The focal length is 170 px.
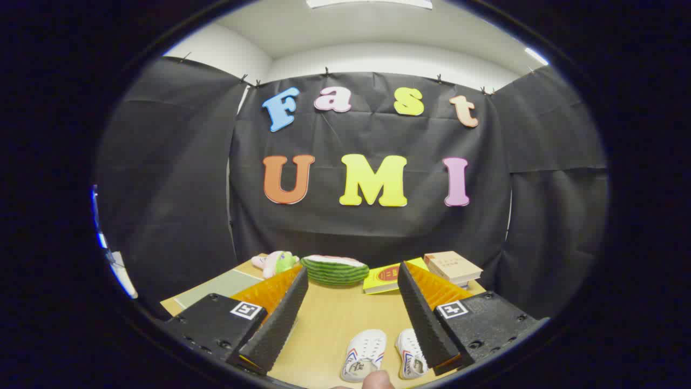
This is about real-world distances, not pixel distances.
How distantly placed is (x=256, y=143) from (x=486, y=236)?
149.0 cm

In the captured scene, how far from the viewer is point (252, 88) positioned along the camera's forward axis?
2.752ft

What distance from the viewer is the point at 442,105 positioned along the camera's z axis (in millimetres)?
734

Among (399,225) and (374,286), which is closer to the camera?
(374,286)

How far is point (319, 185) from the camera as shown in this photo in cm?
85.3

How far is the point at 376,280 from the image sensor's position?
0.616 m

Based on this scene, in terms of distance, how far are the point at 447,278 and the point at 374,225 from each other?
0.450m

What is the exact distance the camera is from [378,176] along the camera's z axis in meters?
0.816

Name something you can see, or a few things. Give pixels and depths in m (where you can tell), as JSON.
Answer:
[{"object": "wooden table", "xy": [329, 319], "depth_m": 0.408}, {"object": "tan book", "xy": [452, 267], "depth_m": 0.538}, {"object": "watermelon-slice cushion", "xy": [334, 269], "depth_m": 0.602}, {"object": "yellow booklet", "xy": [386, 276], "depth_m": 0.617}, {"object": "pale green mat", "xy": [216, 287]}]

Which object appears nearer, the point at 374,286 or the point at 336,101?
the point at 374,286

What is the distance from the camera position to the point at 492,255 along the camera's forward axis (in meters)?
0.743

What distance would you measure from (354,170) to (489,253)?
99.8 cm

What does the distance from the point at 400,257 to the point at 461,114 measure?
3.176 ft

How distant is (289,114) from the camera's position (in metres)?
0.852

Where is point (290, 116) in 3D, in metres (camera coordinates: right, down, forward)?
(-0.339, -0.523, 0.846)

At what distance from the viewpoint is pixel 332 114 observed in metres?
0.820

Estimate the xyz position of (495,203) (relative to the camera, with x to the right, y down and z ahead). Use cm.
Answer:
(83.2, 4.3, 73.1)
